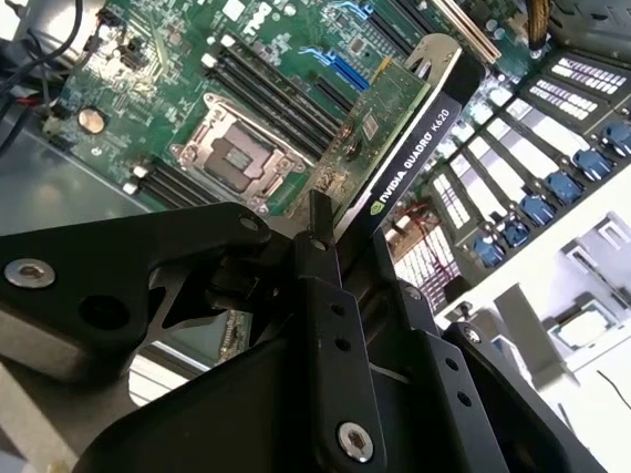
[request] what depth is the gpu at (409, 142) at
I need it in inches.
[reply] The camera sees the gpu at (409, 142) at a depth of 4.9 inches.
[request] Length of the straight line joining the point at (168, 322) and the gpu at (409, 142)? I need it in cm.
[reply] The point at (168, 322) and the gpu at (409, 142) are 7.9 centimetres apart.
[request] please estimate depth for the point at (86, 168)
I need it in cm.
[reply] From the viewpoint of this photo, the point at (86, 168) is 39.0 centimetres away.
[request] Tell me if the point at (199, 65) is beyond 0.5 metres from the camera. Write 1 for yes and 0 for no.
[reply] 0
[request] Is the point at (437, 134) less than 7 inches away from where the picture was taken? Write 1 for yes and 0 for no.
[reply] 1
